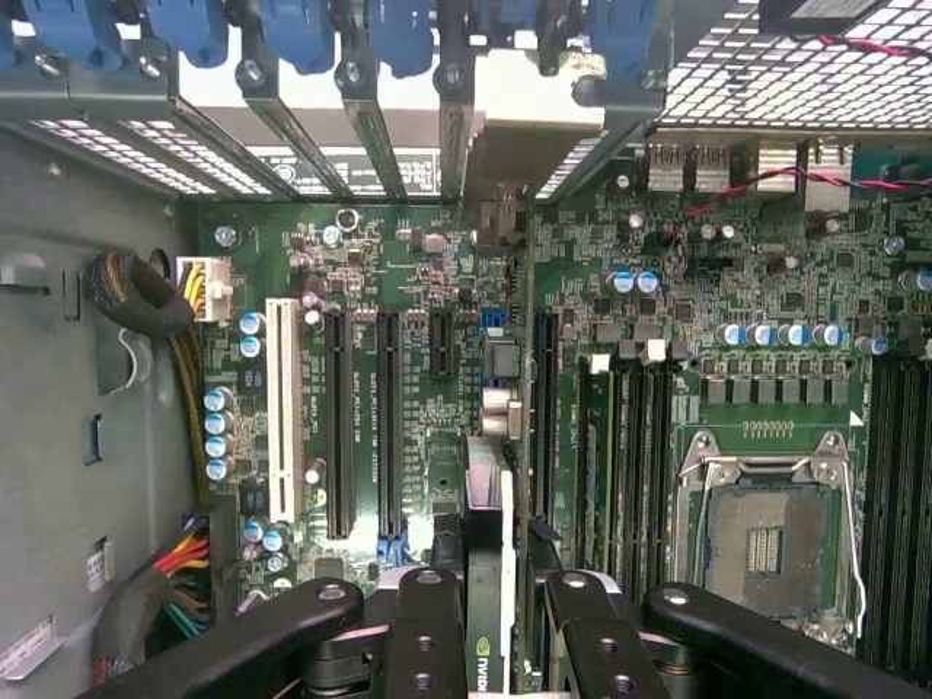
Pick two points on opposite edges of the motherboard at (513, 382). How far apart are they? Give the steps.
Physical size ≈ 27.6 cm
Edges: (206, 357), (875, 413)
Size in the image = sqrt((875 - 206)^2 + (413 - 357)^2) = 671 px
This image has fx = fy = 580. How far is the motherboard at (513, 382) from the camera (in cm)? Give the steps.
Distance from the camera = focal length * physical size / size in the image = 580 * 27.6 / 671 = 23.9 cm
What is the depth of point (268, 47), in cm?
10.7
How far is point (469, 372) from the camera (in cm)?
23.2
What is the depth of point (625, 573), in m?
0.24
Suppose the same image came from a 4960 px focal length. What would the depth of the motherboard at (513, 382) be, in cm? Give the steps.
Distance from the camera = focal length * physical size / size in the image = 4960 * 27.6 / 671 = 204.0 cm
